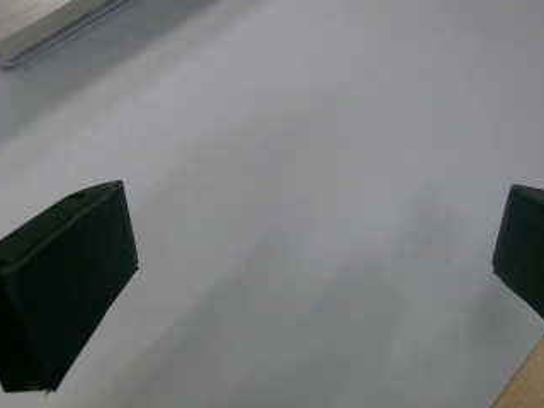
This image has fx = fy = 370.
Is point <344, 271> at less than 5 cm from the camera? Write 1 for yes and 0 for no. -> 0
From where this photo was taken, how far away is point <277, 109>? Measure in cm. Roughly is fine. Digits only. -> 16
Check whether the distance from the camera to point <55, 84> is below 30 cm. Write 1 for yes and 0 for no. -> 1
